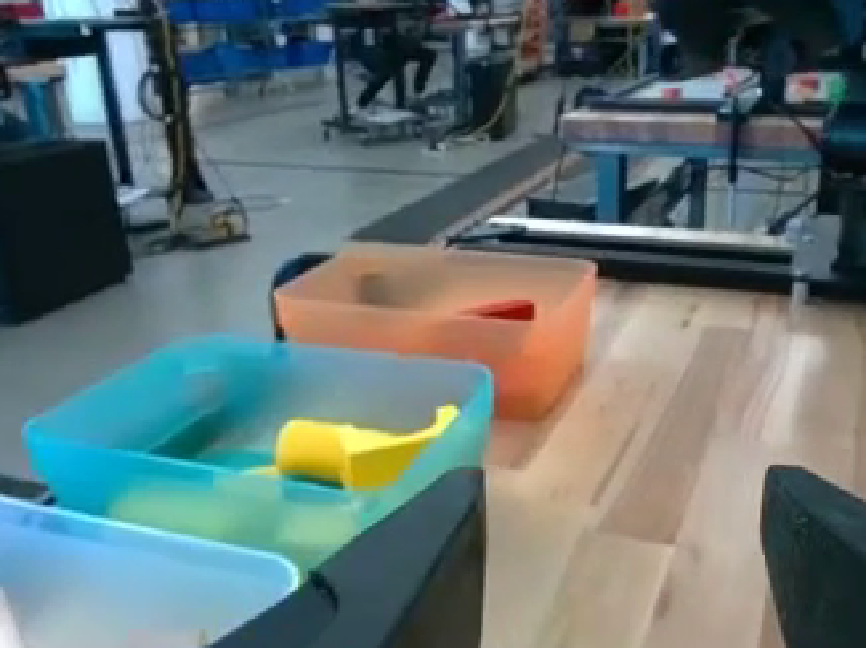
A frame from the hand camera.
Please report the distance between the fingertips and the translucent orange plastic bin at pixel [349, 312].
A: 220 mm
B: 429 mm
B
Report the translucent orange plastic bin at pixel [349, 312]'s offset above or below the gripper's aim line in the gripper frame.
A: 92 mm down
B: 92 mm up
A
